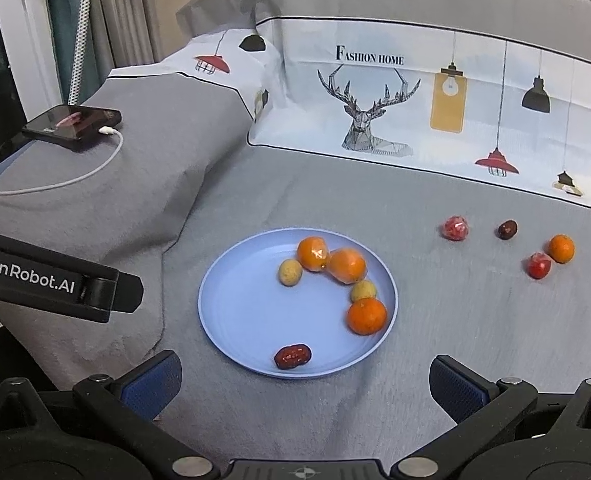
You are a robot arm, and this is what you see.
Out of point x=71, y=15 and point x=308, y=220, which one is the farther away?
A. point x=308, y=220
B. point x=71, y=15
B. point x=71, y=15
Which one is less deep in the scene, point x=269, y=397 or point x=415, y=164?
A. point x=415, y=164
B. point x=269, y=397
B. point x=269, y=397
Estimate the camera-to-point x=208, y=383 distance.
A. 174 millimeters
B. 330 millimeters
B. 330 millimeters
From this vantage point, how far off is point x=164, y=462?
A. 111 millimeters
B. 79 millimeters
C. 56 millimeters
C. 56 millimeters
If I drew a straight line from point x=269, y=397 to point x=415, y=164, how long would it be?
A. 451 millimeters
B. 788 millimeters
A. 451 millimeters
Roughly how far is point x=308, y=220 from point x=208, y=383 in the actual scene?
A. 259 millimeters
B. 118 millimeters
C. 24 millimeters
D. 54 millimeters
A. 259 millimeters
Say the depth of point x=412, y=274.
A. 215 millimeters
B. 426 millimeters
B. 426 millimeters
